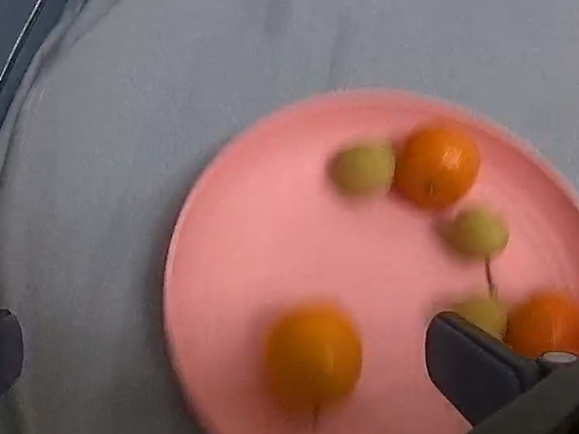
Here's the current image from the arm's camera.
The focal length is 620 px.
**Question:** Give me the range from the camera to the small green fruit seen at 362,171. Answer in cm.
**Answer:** About 27.2 cm

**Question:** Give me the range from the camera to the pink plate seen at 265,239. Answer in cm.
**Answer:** About 26.1 cm

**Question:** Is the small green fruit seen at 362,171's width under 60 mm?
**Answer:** Yes

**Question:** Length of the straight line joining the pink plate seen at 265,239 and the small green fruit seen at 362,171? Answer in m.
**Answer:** About 0.053 m

